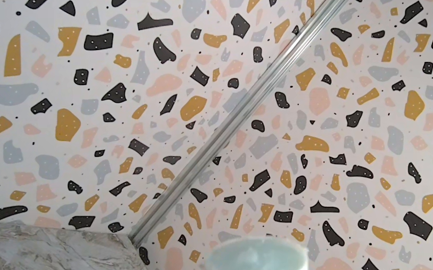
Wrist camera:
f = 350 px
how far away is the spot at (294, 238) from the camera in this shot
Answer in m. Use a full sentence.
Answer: In this image, the depth of the spot at (294, 238) is roughly 0.741 metres.
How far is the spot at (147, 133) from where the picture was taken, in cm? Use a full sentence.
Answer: Relative to the camera, the spot at (147, 133) sits at a depth of 73.9 centimetres.
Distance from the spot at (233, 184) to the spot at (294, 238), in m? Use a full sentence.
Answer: The straight-line distance between the spot at (294, 238) and the spot at (233, 184) is 0.191 metres.
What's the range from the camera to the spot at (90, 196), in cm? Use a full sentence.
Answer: The range from the camera to the spot at (90, 196) is 74.3 centimetres.
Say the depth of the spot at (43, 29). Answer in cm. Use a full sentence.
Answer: The depth of the spot at (43, 29) is 51.5 centimetres.
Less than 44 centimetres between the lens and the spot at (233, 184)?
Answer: No.
